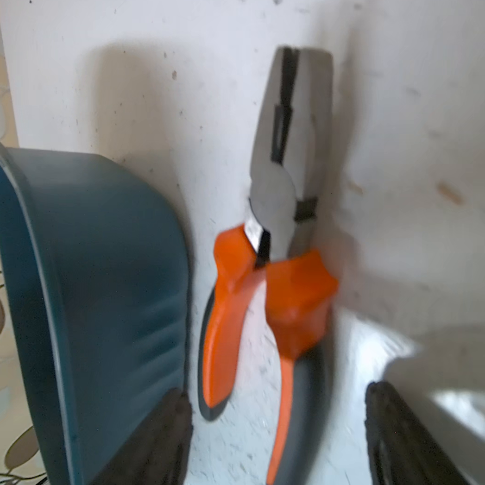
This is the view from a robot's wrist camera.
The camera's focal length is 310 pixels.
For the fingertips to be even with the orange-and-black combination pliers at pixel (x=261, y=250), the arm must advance 0.026 m.
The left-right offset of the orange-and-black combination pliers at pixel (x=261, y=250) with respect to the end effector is 0.004 m to the left.
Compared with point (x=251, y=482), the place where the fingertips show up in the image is higher.
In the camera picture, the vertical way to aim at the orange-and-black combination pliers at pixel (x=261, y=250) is up.
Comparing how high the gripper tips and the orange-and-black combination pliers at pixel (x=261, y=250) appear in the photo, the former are lower.
